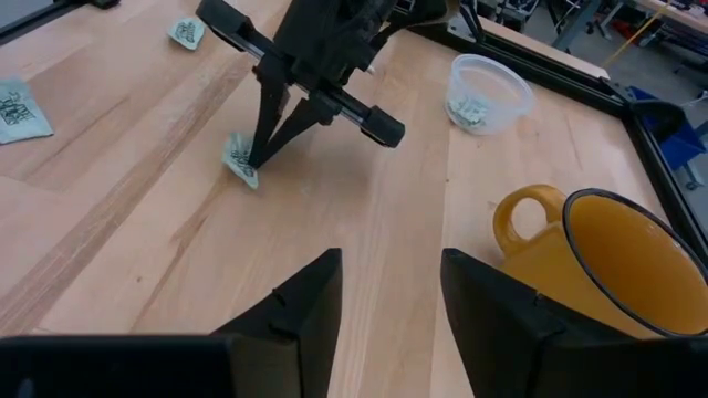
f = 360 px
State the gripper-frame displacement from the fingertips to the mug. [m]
right by 0.195 meters; down by 0.094 meters; forward by 0.161 meters

